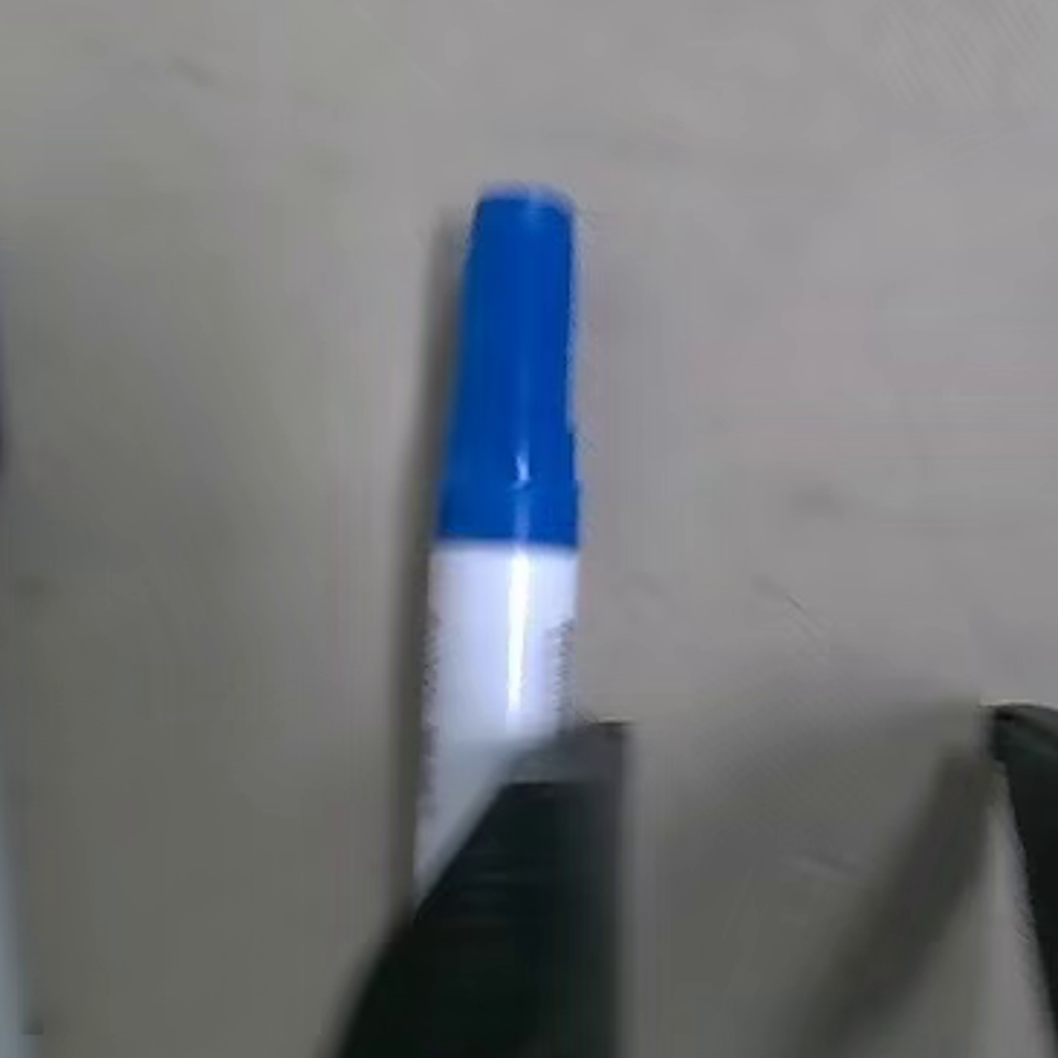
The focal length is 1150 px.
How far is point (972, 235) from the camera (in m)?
0.108
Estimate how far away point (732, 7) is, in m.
0.107
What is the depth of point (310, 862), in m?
0.113
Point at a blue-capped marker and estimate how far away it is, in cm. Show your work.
Location: (501, 588)
Edge pixels: (435, 538), (577, 545)
Size in the image = √((577 - 435)² + (545 - 538)²) = 142 px
Physical size ≈ 1.3 cm
Depth = focal length · physical size / size in the image = 1150 · 1.3 / 142 = 10.5 cm
